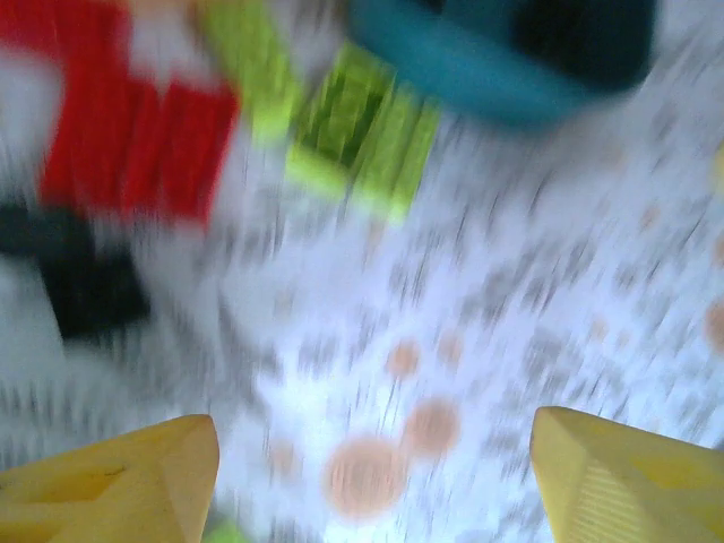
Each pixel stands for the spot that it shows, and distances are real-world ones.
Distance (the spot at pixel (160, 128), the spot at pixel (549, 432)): 18.7 centimetres.
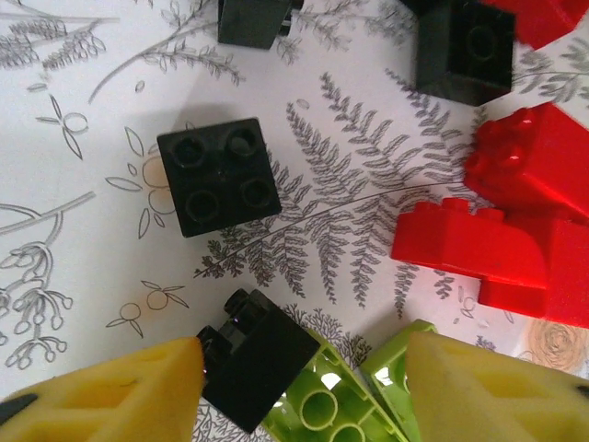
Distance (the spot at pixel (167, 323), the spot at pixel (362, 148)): 9.8 centimetres.
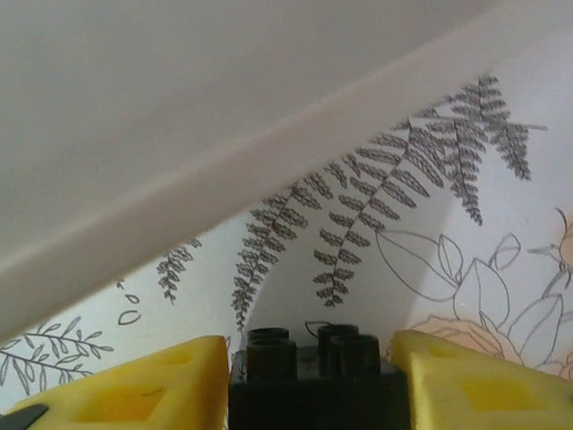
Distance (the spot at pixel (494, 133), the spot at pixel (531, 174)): 1.5 centimetres.
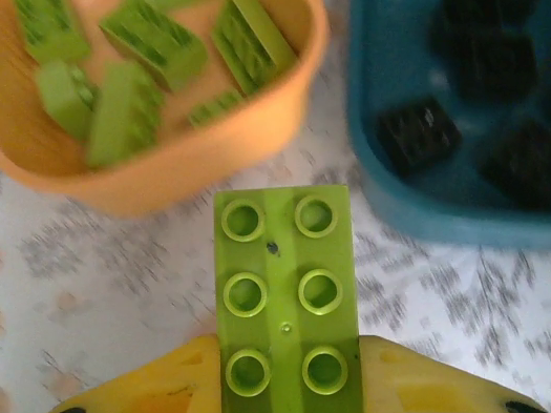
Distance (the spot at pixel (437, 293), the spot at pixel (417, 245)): 2.5 centimetres.
